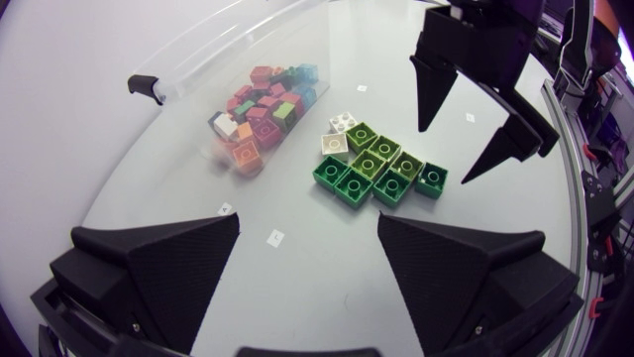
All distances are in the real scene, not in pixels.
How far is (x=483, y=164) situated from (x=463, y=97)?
0.243 metres

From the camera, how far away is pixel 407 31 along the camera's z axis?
0.499m

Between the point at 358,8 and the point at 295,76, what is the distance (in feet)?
2.027

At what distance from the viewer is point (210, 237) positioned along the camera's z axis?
75 mm

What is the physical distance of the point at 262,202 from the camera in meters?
0.276

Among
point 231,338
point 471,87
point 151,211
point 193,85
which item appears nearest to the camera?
point 193,85

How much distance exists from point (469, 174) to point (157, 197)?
432 millimetres

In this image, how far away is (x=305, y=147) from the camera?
31.6cm

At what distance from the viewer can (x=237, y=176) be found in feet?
1.011

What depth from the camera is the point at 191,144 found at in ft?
1.231

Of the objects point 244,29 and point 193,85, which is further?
point 244,29

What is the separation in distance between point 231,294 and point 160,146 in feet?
1.120

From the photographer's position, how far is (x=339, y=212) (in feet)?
0.816

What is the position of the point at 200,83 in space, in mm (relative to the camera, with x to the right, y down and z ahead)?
(-84, -61, 155)

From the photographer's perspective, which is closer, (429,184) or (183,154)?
(429,184)

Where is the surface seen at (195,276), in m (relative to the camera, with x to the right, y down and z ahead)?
(-0.038, 0.039, 0.062)

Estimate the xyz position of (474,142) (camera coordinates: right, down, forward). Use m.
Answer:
(0.243, -0.028, 0.263)

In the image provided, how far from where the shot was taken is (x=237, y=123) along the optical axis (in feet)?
0.759

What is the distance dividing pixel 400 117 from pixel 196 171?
0.331 m

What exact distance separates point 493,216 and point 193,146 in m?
0.475

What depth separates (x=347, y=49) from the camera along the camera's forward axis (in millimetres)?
470

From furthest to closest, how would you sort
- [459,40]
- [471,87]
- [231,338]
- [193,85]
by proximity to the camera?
1. [471,87]
2. [231,338]
3. [193,85]
4. [459,40]
